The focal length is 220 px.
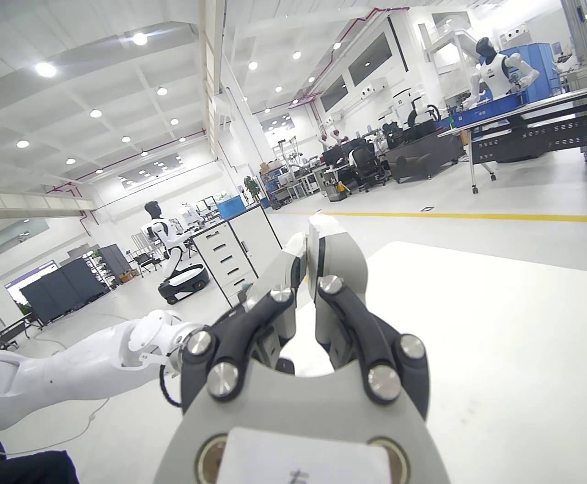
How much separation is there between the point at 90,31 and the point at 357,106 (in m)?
5.639

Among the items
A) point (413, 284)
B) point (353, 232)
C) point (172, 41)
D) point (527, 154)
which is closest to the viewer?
point (413, 284)

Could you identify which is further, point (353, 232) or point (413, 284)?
point (353, 232)

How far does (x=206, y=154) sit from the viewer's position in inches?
250.34

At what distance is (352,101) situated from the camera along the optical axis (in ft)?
19.769

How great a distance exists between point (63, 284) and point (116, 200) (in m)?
2.415

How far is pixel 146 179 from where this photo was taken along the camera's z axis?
5.959 meters

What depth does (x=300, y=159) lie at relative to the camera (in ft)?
20.279

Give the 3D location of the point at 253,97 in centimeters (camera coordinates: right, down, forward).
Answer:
(-113.5, -347.8, 586.5)

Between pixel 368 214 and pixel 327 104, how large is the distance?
476.2cm

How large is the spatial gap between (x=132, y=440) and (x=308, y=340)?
1554mm

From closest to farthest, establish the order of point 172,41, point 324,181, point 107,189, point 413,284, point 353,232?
point 413,284, point 353,232, point 172,41, point 324,181, point 107,189

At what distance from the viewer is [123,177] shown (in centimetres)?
574.0

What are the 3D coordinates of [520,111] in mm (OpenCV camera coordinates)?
(1793, -910, 1624)

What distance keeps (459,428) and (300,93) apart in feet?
23.758

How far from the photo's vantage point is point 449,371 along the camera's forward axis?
314 millimetres

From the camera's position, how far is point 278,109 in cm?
617.2

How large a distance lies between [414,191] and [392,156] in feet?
3.026

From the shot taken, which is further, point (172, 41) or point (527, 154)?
point (172, 41)

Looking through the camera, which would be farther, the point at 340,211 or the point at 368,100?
the point at 368,100

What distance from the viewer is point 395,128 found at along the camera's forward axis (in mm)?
3659

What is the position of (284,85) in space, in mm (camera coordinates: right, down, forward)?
(-312, -3852, 5970)

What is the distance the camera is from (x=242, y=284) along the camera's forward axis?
204.1 centimetres
